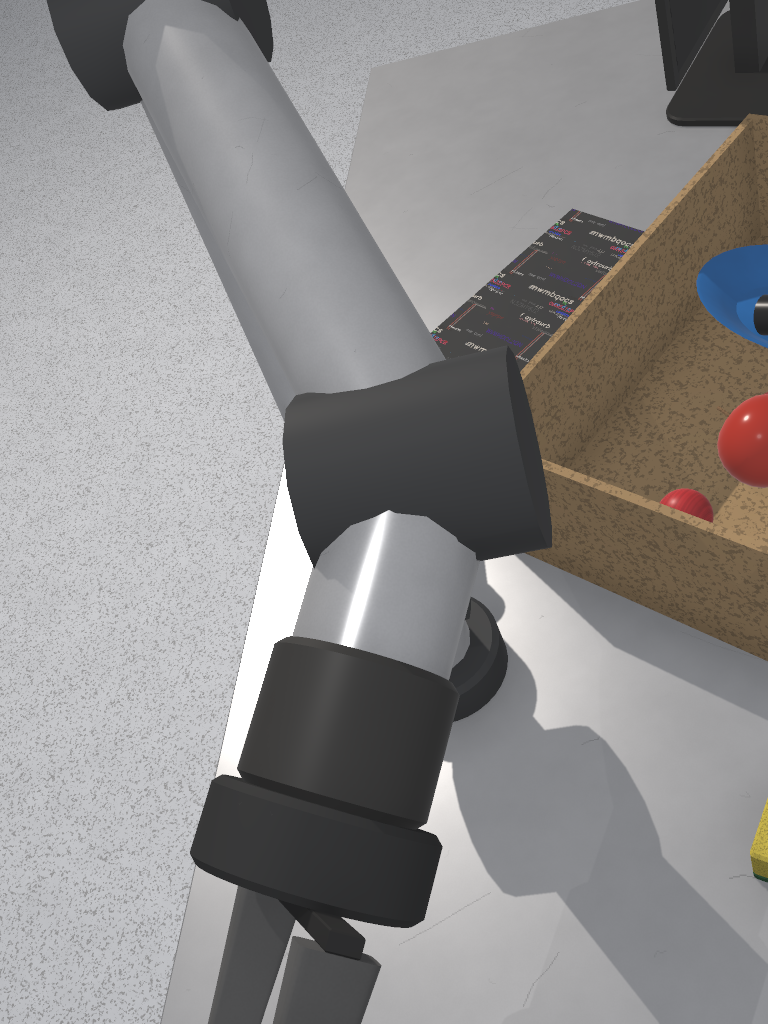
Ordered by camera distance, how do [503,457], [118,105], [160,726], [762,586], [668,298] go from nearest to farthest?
1. [503,457]
2. [118,105]
3. [762,586]
4. [668,298]
5. [160,726]

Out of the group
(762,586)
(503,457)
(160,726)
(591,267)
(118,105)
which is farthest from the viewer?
(160,726)

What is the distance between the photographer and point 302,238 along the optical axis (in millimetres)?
404

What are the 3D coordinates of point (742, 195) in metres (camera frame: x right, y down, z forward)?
(0.306, -0.270, 0.945)

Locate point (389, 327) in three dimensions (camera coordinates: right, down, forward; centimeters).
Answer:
(0.2, -6.5, 38.7)

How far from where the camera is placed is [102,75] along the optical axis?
48.7cm

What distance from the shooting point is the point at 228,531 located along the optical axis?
1974 millimetres

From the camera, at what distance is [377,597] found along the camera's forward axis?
0.353 meters

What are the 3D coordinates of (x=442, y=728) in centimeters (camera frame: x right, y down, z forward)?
(1.9, 7.0, 35.6)

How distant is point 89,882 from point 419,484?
1.417 metres

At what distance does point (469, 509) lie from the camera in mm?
357

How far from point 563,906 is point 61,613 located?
4.838 feet

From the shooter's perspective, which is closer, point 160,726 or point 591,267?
point 591,267

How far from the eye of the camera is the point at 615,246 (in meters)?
1.010

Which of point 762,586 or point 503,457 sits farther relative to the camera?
point 762,586

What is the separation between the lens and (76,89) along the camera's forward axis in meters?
3.492

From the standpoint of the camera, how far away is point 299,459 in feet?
1.203

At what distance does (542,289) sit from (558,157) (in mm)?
254

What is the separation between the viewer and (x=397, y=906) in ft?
1.086

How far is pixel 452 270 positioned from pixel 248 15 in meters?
0.636

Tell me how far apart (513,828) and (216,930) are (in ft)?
0.676

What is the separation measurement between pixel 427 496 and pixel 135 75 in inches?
9.75

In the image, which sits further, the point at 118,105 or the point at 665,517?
the point at 665,517
